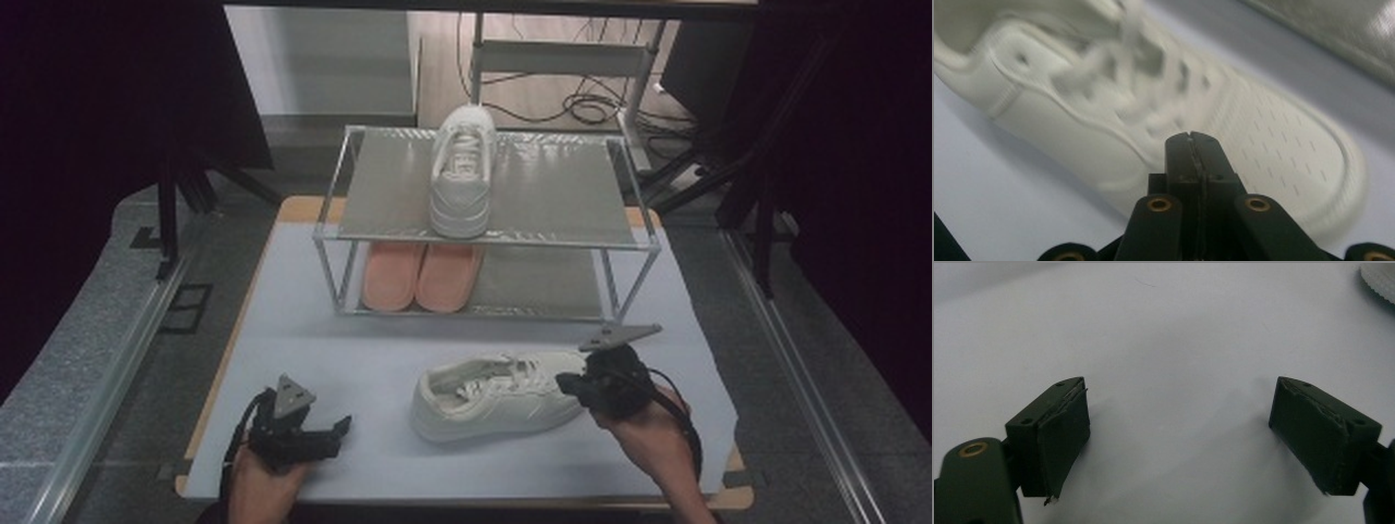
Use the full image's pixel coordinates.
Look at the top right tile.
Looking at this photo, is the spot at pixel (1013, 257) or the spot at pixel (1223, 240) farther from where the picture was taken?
The spot at pixel (1013, 257).
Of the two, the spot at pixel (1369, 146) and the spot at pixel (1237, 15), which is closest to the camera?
The spot at pixel (1369, 146).
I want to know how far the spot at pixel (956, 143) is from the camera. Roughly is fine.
Approx. 23cm.
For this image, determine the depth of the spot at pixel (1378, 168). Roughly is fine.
Approx. 19cm.
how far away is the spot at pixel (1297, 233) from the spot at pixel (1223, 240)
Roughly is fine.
Approx. 2cm.
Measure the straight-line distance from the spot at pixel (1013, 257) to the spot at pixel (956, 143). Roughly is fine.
Approx. 10cm.
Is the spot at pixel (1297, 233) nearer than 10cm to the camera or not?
Yes.
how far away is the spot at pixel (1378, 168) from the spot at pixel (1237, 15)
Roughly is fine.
Approx. 16cm.
